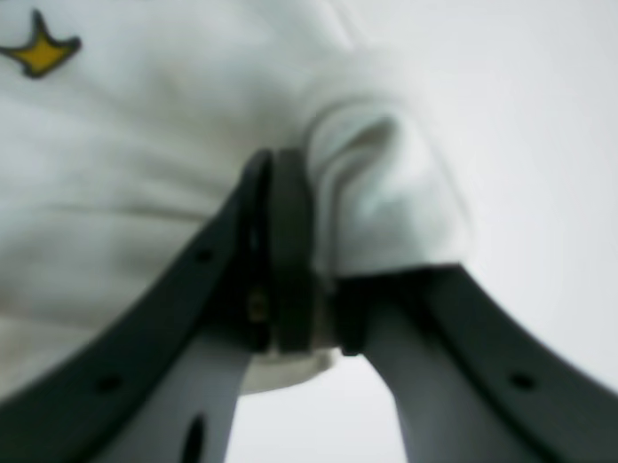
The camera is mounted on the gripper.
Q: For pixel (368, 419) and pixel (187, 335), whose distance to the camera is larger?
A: pixel (368, 419)
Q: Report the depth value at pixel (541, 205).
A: approximately 32 cm
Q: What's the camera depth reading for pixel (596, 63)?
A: approximately 33 cm
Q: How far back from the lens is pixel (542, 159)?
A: approximately 32 cm
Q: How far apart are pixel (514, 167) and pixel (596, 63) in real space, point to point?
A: approximately 11 cm
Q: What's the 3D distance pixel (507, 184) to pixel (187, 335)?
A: approximately 29 cm
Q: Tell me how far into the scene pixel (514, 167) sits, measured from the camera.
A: approximately 31 cm
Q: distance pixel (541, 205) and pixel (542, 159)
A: approximately 3 cm
